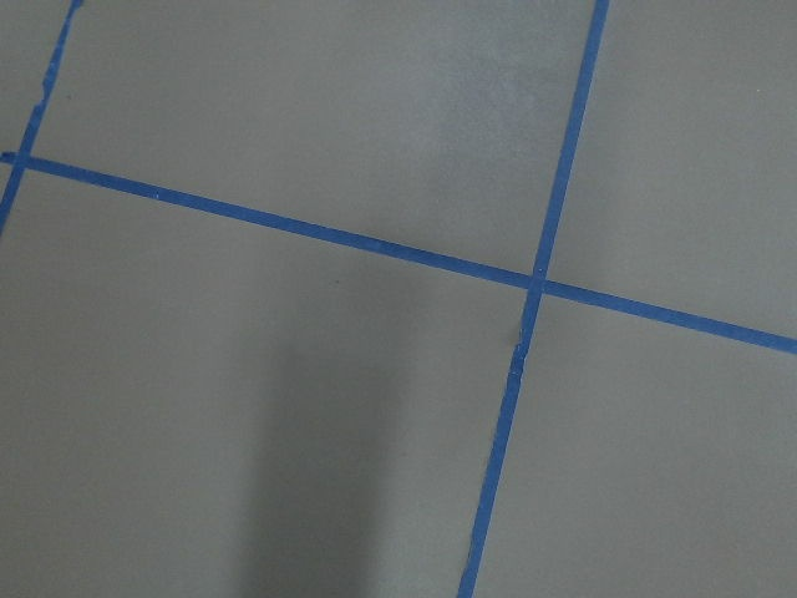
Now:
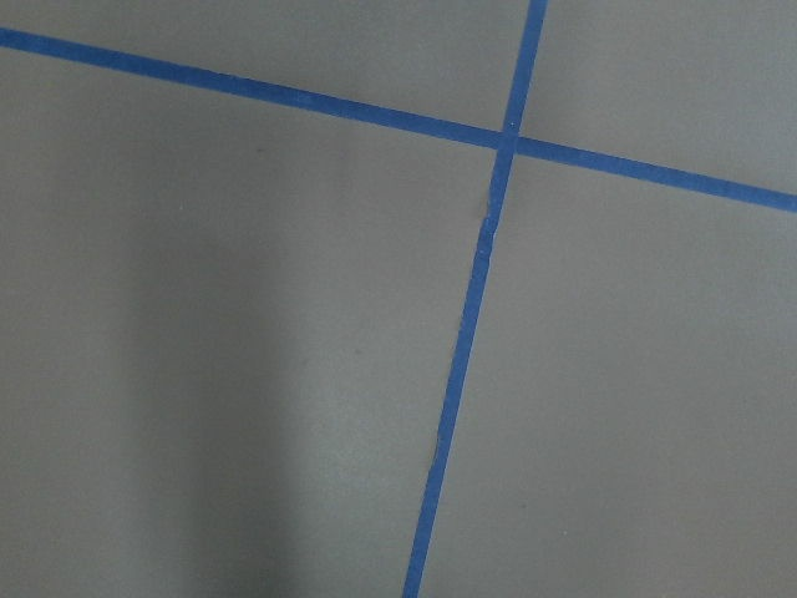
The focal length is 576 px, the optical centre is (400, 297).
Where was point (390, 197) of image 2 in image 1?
[438, 323]
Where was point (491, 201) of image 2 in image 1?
[522, 330]
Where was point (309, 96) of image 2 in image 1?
[379, 243]
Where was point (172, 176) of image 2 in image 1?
[268, 298]
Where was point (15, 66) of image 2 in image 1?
[167, 214]
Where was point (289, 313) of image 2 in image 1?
[348, 415]
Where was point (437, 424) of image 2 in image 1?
[471, 528]
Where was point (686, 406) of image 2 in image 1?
[709, 532]
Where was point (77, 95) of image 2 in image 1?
[208, 236]
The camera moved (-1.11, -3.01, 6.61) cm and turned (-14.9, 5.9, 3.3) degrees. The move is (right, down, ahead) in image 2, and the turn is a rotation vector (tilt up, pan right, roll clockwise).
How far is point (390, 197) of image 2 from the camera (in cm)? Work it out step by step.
Same point in image 1: (438, 323)
Lens distortion: small
With the camera's turn undone = (438, 323) rotated by (14.9, -5.9, -3.3) degrees = (376, 171)
Disparity in y = 171 - 197 = -26 px
Pixels from centre = 171 - 297 = -126 px
Depth = (focal length * move down - pixels from centre * move ahead) / disparity = (576 * (-3.01) - (-126) * 6.61) / (-26) = (-1733.76 - (-832.86)) / (-26) = -900.9 / (-26) = 34.6 cm
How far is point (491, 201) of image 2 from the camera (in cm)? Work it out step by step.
Same point in image 1: (522, 330)
Lens distortion: small
With the camera's turn undone = (522, 330) rotated by (14.9, -5.9, -3.3) degrees = (460, 174)
Disparity in x = 460 - 491 = -31 px
Pixels from centre = 460 - 400 = 60 px
Depth = (focal length * move right - pixels from centre * move ahead) / disparity = (576 * (-1.11) - 60 * 6.61) / (-31) = (-639.36 - 396.6) / (-31) = -1035.96 / (-31) = 33.4 cm
